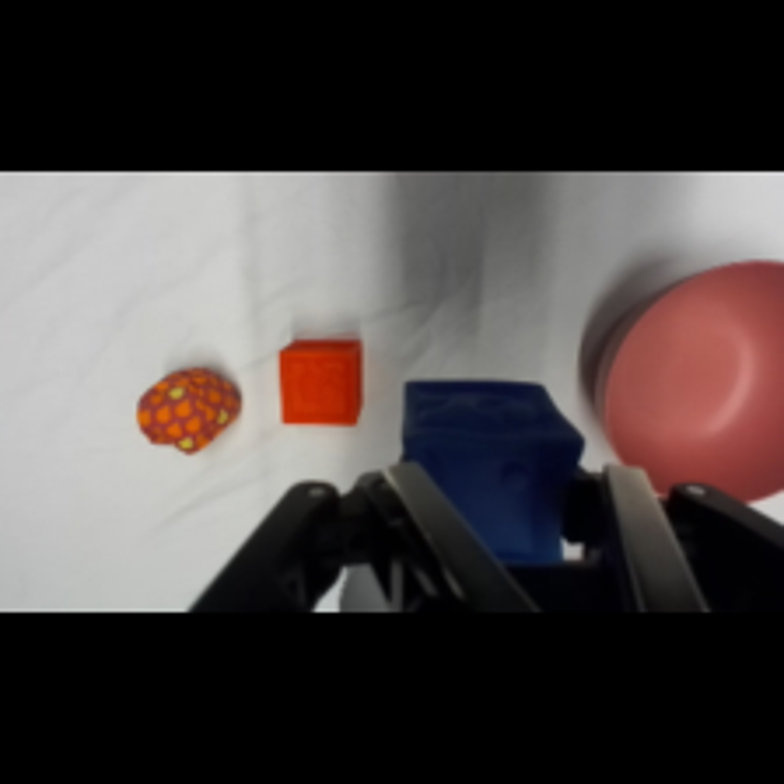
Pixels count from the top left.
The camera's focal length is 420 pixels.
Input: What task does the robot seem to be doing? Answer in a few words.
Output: Picking up and moving a block
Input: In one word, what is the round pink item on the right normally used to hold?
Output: Food
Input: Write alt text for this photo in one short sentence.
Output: A gripper holds a dark blue cube above a white cloth with a red cube, a patterned orange object and a pink bowl nearby.
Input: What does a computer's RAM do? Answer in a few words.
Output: Temporarily stores data in use
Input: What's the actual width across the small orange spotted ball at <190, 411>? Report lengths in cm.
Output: Approximately 6.9 cm.
